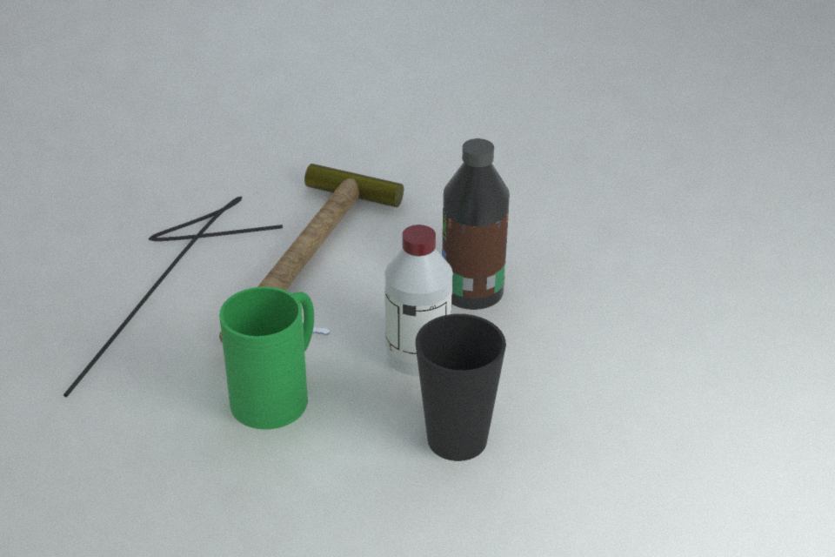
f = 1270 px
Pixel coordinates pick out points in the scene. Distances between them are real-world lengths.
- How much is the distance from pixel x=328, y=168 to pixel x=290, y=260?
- 0.6 ft
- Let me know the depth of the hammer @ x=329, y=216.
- 4.4 ft
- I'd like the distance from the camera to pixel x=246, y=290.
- 3.7 ft
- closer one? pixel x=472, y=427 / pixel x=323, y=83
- pixel x=472, y=427
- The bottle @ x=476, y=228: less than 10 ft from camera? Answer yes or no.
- yes
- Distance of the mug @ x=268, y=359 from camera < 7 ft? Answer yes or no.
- yes
